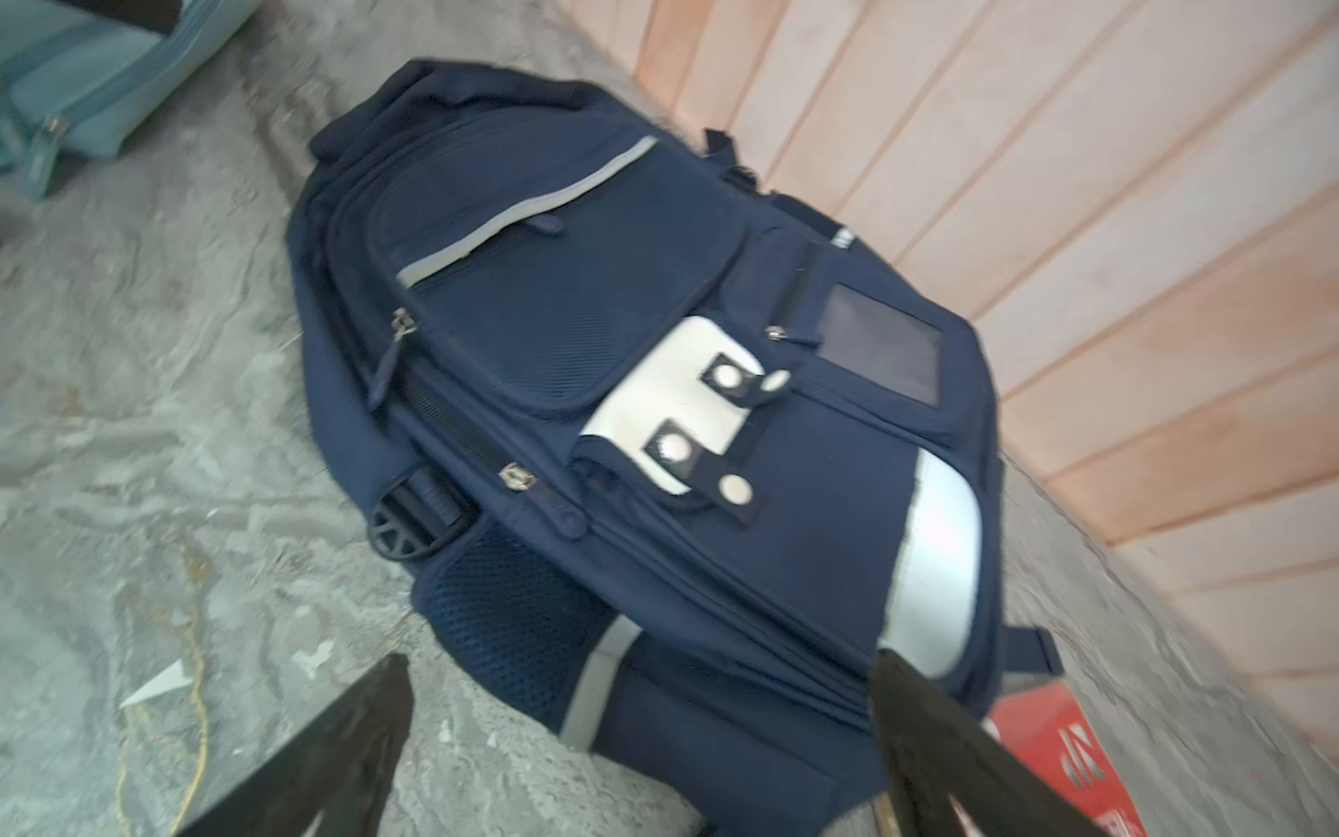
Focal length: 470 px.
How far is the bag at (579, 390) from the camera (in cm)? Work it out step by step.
True size ≈ 39.2 cm
Edge pixels: (309, 181), (988, 708)
Size in the image = √((988 - 309)² + (708 - 181)²) = 860 px
Depth = focal length × true size / size in the image = 470 × 39.2 / 860 = 21.4 cm
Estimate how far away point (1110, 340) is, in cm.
34.3
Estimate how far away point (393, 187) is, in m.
0.249
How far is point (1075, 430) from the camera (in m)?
0.378
